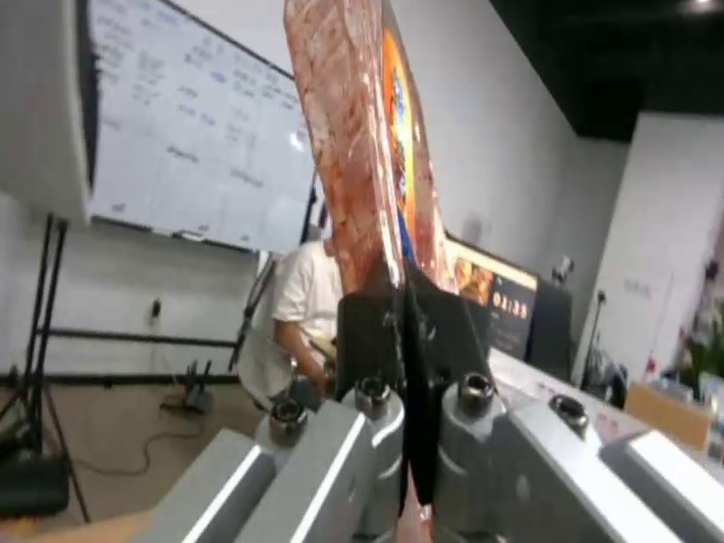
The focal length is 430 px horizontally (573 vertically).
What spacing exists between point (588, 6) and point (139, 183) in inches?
181.42

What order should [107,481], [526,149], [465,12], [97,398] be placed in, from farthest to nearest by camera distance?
[526,149]
[465,12]
[97,398]
[107,481]

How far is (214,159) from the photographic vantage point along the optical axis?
2.686 meters

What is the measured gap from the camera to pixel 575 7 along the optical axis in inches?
181.79

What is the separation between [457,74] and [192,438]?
3.526 meters

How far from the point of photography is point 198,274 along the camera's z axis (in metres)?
2.864

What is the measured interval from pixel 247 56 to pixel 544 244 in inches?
207.82

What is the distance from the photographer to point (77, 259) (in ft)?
7.657

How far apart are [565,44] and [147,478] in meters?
5.559

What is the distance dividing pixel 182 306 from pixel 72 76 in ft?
6.064

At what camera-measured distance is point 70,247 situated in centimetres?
229.5

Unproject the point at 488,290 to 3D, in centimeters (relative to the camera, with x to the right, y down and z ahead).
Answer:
(44.1, 5.0, 149.6)

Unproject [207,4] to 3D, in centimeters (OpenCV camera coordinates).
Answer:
(-93.3, -120.2, 255.3)

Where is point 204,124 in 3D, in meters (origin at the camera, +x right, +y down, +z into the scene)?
(-0.963, -0.670, 2.582)

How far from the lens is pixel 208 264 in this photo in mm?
2902

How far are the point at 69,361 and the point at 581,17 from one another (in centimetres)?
519.6

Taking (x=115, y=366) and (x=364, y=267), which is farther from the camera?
(x=115, y=366)

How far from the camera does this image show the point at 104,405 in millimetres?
2418

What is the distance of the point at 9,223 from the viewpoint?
2.114 meters

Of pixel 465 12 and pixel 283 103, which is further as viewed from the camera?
pixel 465 12

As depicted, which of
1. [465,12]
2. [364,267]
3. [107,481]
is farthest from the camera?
[465,12]

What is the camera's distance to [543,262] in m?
6.592

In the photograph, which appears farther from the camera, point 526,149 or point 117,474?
point 526,149
